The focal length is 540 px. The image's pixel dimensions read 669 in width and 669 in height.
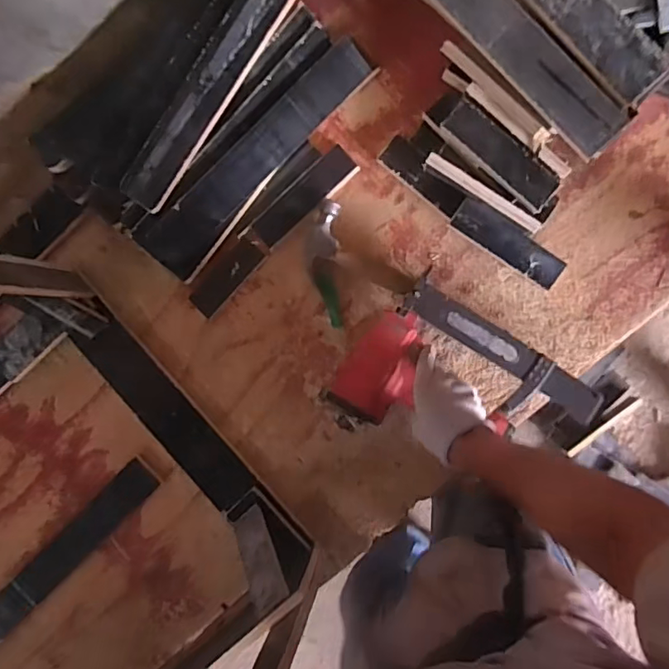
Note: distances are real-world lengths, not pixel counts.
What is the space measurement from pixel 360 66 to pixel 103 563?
33.70 inches

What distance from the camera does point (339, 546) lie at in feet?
2.68

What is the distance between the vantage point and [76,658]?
2.893 ft

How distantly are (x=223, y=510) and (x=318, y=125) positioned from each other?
602 millimetres

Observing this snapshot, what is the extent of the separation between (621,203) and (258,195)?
52.7 cm

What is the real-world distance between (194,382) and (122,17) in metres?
0.56

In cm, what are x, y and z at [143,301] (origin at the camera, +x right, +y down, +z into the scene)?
(-30.2, -5.2, 84.7)

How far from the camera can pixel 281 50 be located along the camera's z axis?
742mm

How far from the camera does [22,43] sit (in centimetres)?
71.3

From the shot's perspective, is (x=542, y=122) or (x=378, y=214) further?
(x=378, y=214)

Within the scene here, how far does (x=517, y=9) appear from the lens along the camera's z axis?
2.145 feet

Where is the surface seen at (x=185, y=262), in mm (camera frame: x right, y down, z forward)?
(-225, -108, 809)

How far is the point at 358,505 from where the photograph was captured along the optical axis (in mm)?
817

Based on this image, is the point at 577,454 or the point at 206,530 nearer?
the point at 206,530

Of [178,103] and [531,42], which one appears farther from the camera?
[178,103]

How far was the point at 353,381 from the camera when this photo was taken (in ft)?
2.39

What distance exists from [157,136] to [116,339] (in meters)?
0.31

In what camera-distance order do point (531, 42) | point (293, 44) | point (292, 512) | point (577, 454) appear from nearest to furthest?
point (531, 42) → point (293, 44) → point (292, 512) → point (577, 454)

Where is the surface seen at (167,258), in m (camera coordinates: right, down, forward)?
(-0.252, -0.114, 0.807)

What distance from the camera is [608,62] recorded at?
646mm

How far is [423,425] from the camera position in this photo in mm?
664

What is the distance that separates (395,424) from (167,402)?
0.36m

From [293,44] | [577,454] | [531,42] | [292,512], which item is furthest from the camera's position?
[577,454]
